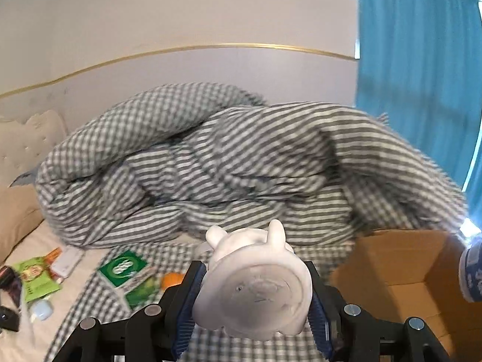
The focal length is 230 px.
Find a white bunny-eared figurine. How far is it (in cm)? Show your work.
Pixel: (254, 298)
Opposite edges: (207, 269), (312, 290)
Size in the image = sqrt((312 - 207)^2 + (290 - 269)^2) = 107 px
Real size ≈ 4.5 cm
Distance = focal length * real size / size in the image = 230 * 4.5 / 107 = 9.7 cm
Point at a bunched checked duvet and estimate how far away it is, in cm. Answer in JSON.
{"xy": [223, 169], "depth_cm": 49.0}
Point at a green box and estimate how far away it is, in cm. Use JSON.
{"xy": [123, 268], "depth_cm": 38.8}
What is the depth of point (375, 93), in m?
1.211
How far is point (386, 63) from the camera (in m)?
1.088
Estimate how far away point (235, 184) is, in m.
0.502
